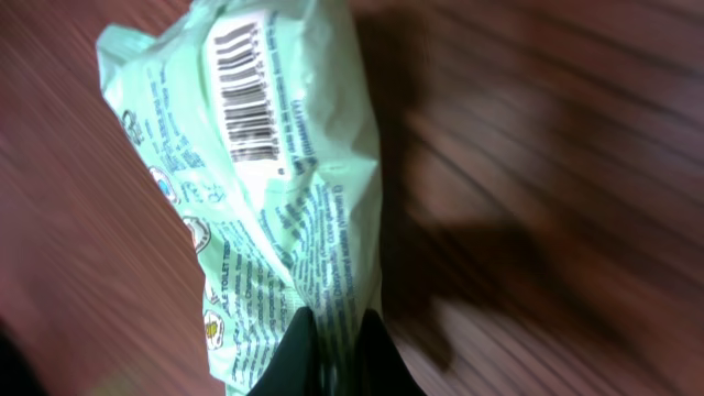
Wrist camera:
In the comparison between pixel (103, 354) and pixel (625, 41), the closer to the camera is pixel (625, 41).
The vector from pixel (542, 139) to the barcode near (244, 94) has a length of 0.068 m.
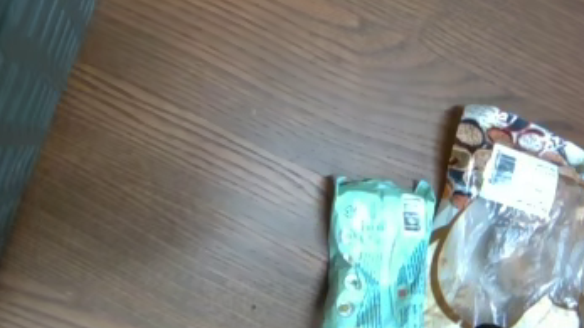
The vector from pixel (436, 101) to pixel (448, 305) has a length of 0.151 m.
